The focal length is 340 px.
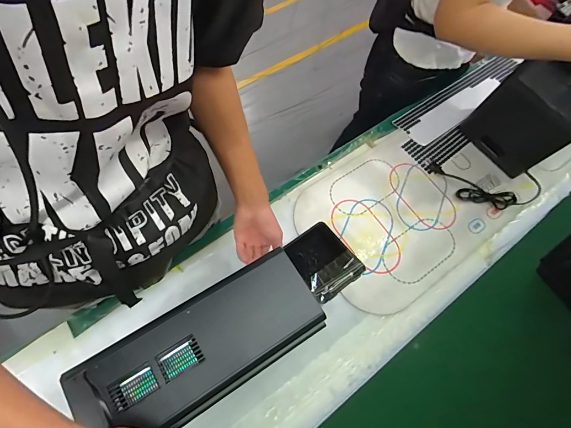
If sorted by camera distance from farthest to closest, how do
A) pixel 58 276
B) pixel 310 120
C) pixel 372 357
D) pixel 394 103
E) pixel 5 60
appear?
1. pixel 310 120
2. pixel 394 103
3. pixel 372 357
4. pixel 58 276
5. pixel 5 60

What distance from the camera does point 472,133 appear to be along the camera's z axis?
3.055 feet

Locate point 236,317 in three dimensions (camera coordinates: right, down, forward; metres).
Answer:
(-0.073, 0.155, 0.497)

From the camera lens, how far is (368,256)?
75.8 centimetres

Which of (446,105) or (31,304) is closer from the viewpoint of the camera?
(31,304)

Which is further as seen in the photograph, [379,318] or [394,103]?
[394,103]

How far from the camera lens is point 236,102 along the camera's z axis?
1.489 feet

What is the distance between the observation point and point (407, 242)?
2.537ft

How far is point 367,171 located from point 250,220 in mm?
409

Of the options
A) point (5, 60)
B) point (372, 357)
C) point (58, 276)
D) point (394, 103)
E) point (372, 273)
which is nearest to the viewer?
point (5, 60)

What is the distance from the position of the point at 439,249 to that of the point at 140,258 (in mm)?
645

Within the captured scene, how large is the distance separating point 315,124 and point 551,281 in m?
1.470

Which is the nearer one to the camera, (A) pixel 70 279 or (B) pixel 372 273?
(A) pixel 70 279

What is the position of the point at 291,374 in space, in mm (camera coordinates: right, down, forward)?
(10, 306, 641)

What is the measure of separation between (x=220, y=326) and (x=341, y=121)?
5.357 feet

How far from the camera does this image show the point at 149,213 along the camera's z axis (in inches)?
15.56

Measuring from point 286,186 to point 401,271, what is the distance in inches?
12.76

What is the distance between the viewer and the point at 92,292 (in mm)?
435

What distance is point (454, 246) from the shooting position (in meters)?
0.784

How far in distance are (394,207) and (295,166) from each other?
1.398 m

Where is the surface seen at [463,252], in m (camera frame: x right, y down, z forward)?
(0.399, 0.086, 0.780)

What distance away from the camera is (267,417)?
604mm

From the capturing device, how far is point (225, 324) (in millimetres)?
488
